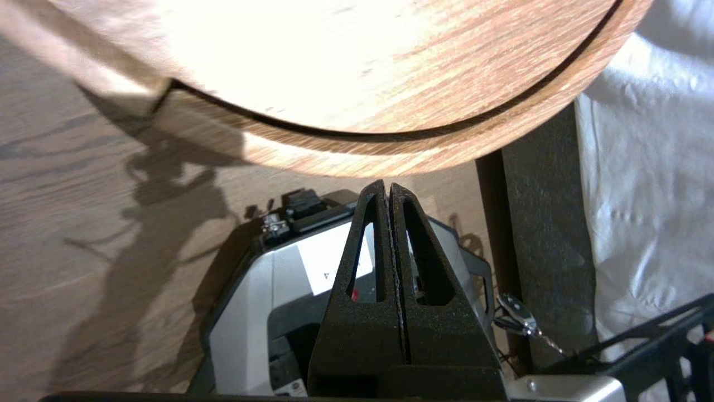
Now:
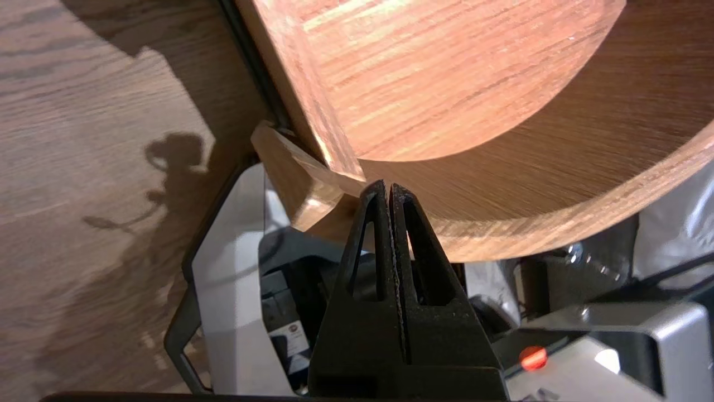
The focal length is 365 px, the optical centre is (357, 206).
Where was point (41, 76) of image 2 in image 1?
[77, 170]
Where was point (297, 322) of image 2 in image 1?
[298, 380]
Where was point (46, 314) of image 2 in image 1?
[65, 377]
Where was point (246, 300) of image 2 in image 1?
[255, 365]
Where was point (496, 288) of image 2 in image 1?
hidden
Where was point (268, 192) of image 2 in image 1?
[275, 277]
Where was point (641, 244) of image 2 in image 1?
[599, 300]
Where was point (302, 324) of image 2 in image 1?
[303, 380]
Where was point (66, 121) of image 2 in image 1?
[95, 206]
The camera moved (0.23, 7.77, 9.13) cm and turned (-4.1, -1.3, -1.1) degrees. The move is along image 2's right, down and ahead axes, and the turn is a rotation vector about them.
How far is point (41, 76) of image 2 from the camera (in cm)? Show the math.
Match in image 1: (77, 170)
Lens distortion: small
Corrected for the turn = (77, 170) rotated by (4.1, 1.3, 1.1) degrees = (88, 139)
Disparity in y = 139 - 76 = 63 px
Pixels from centre = 139 - 206 = -67 px
Depth = (focal length · move down - pixels from centre · move ahead) / disparity = (365 · 7.77 - (-67) · 9.13) / 63 = (2836.05 - (-611.71)) / 63 = 3447.76 / 63 = 54.7 cm
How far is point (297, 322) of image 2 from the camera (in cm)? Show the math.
Match in image 1: (298, 380)
Lens distortion: small
Corrected for the turn = (298, 380) rotated by (4.1, 1.3, 1.1) degrees = (305, 347)
Disparity in y = 347 - 322 = 25 px
Pixels from centre = 347 - 206 = 141 px
Depth = (focal length · move down - pixels from centre · move ahead) / disparity = (365 · 7.77 - 141 · 9.13) / 25 = (2836.05 - 1287.33) / 25 = 1548.72 / 25 = 61.9 cm
